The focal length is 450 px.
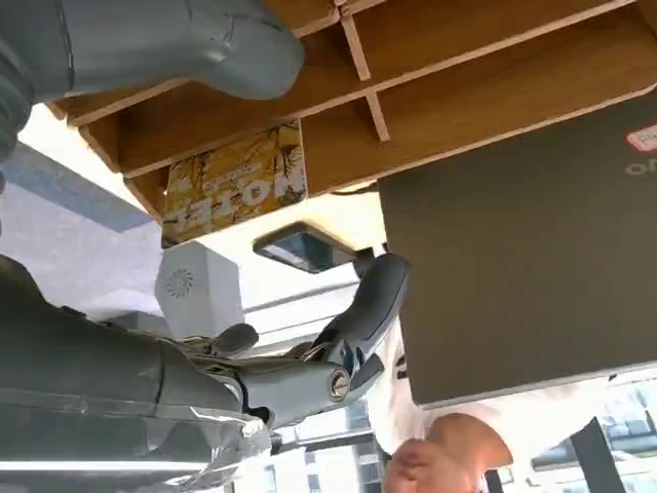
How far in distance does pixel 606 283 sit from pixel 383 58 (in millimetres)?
160

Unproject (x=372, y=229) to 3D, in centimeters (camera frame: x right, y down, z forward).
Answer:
(5.7, -2.2, 59.4)

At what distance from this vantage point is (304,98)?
0.157m

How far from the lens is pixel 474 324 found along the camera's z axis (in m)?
0.237

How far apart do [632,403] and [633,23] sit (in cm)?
336.8

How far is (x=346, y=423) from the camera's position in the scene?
3.576m

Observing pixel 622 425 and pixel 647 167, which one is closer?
pixel 647 167

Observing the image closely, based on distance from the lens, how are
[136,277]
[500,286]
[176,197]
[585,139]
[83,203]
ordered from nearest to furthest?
1. [176,197]
2. [500,286]
3. [585,139]
4. [83,203]
5. [136,277]

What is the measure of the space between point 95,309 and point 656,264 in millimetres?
3302

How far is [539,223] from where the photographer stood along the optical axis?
264mm

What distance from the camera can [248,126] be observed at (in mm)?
160

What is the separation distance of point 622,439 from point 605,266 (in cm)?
326.6

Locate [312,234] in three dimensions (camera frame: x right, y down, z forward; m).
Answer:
(-0.020, -0.014, 0.541)

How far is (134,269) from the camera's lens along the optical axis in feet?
8.030

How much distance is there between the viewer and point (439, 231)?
0.291 m

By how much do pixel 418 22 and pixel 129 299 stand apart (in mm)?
3117

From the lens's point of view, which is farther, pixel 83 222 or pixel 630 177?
pixel 83 222

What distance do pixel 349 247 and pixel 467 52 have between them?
496mm

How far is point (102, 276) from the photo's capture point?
96.54 inches

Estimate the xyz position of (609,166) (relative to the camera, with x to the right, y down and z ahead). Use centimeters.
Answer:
(16.7, -4.8, 27.4)

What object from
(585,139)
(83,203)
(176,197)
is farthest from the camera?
(83,203)

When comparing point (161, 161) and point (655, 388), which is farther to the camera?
point (655, 388)

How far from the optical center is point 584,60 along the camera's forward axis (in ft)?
0.532
